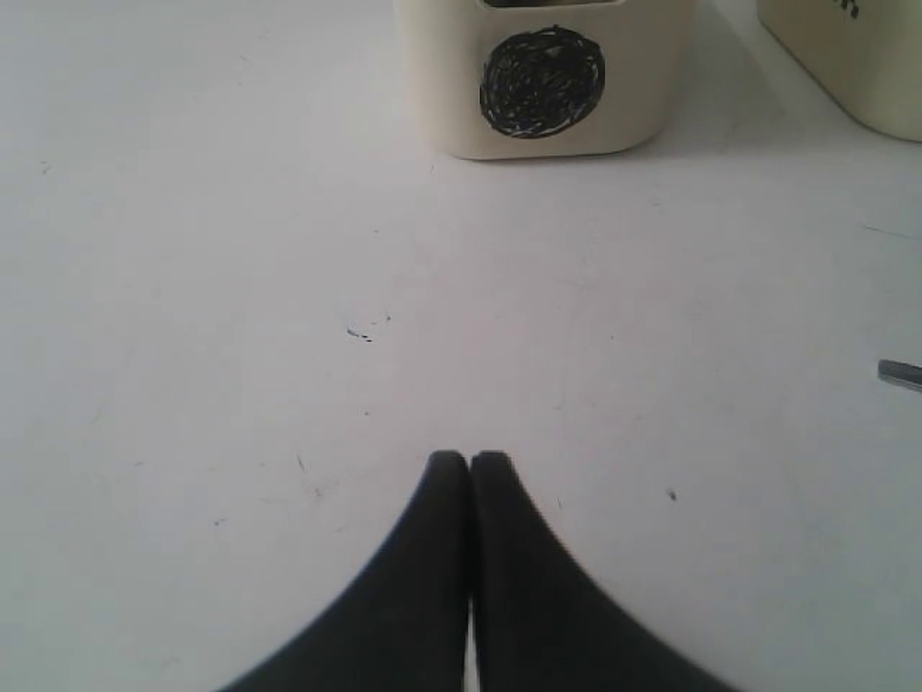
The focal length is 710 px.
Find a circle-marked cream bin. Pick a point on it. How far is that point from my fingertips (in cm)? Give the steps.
Where the fingertips would meet: at (468, 503), depth ≈ 12.0 cm
Circle-marked cream bin: at (555, 78), depth ≈ 38.2 cm
Ahead = object depth - fingertip depth = 38.2 - 12.0 = 26.2 cm
Right of the fingertips ≈ 5.0 cm
Down from the fingertips ≈ -15.8 cm
Straight-line distance = √(ahead² + right² + down²) = √(26.2² + 5.0² + (-15.8)²) = 31.0 cm
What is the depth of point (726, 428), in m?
0.278
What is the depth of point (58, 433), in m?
0.288
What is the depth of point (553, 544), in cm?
8.5
